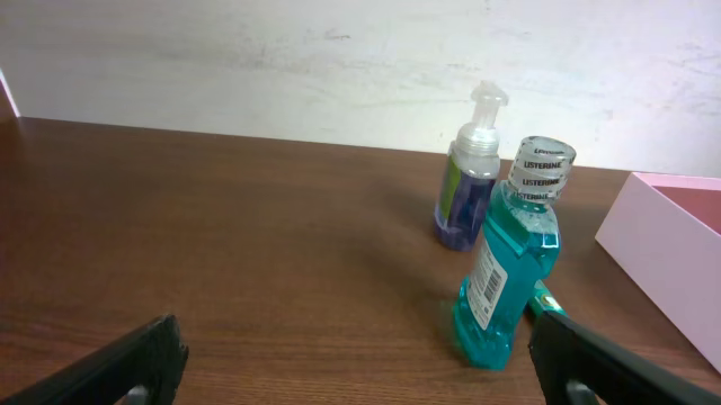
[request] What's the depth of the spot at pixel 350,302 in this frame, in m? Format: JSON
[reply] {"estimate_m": 0.329}
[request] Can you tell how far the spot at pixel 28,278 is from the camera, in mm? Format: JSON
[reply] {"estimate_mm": 317}
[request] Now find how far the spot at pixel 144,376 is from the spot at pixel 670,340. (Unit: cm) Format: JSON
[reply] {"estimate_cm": 41.4}
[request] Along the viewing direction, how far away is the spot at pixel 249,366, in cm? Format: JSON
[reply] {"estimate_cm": 26.7}
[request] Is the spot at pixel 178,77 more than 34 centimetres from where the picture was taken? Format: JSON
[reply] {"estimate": true}
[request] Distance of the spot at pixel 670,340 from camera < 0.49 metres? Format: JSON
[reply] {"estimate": true}
